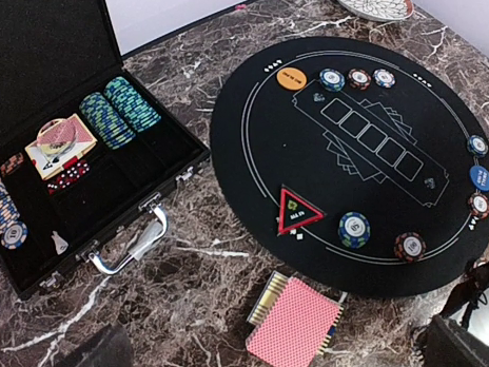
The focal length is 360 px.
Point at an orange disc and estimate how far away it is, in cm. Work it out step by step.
Position in the image: (292, 79)
Edge pixels: (277, 79), (306, 79)
Size in the image = 306 − 277 = 29 px
Actual size ≈ 4.8 cm
Depth = focal length × actual size ÷ size in the image = 360 × 4.8 ÷ 29 = 59.6 cm
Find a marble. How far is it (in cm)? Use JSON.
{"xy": [181, 304], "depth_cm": 37.2}
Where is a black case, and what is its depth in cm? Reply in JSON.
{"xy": [30, 45], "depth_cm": 38.5}
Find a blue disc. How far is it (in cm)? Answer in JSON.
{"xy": [482, 179], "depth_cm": 52.1}
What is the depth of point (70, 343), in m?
0.323
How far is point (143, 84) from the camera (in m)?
0.541
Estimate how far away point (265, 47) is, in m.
0.626
